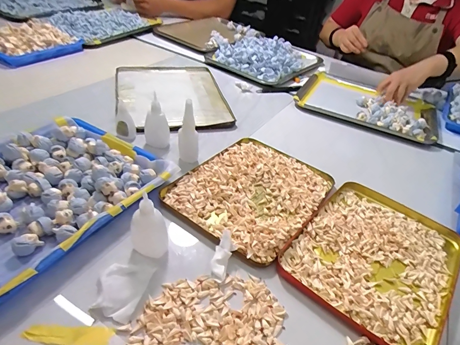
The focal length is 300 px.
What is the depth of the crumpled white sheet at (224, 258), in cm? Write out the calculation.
Edges: (230, 232), (214, 278)
Physical size: about 6.2 cm
Apparent size = sqrt((230 - 214)^2 + (278 - 232)^2) = 49 px
Depth = focal length * physical size / apparent size = 300 * 6.2 / 49 = 38.0 cm
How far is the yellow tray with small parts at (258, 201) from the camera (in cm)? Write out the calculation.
Edges: (171, 183), (277, 256)
Physical size: about 20.9 cm
Apparent size = sqrt((277 - 171)^2 + (256 - 183)^2) = 129 px
Depth = focal length * physical size / apparent size = 300 * 20.9 / 129 = 48.6 cm
